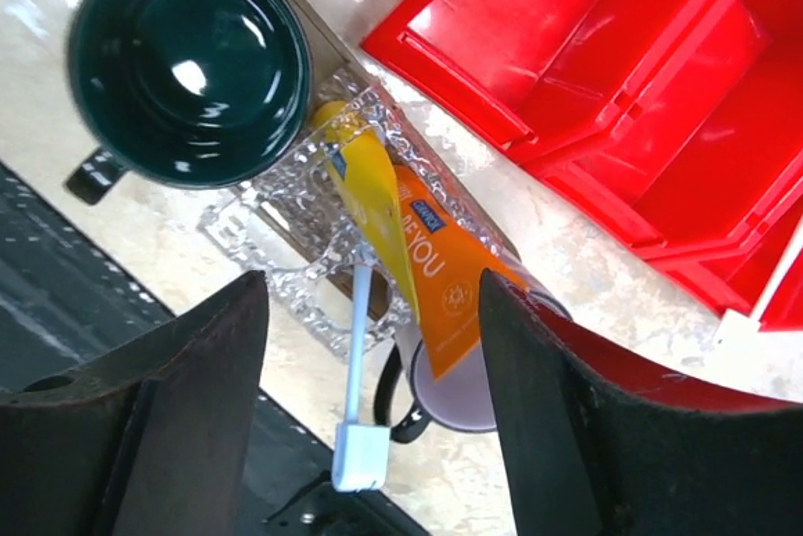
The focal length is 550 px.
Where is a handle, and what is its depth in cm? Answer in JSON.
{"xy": [411, 427], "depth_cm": 29.7}
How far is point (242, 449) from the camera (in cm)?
12.0
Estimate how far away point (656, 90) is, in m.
0.273
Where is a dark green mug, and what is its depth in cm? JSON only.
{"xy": [190, 64], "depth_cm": 27.3}
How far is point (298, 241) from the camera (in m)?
0.241
